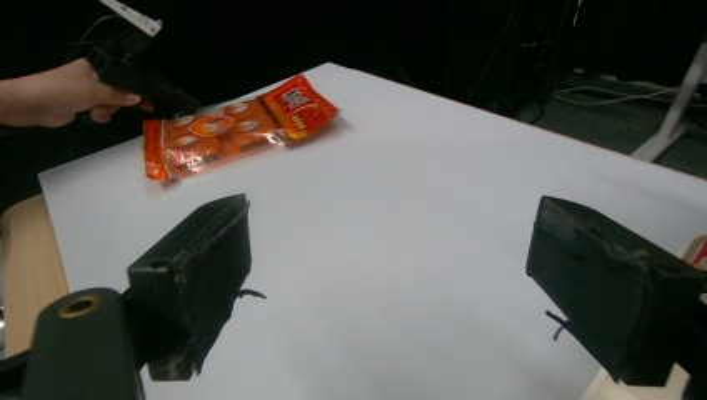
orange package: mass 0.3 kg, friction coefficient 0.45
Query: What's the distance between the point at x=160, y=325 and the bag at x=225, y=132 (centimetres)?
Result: It's about 45.4 centimetres.
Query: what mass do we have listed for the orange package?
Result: The orange package is listed at 0.3 kg.
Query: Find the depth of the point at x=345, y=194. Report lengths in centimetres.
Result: About 38.5 centimetres from the camera.
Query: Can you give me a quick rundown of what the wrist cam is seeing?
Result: Two dark gripper jaws are open over a white tabletop, with a shiny orange and red package lying near the far left edge. A person's hand at the left is holding a black device by the table. The background is mostly dark, with a pale table leg and some cables on the floor at the right.
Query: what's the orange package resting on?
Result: It's resting on the white tabletop.
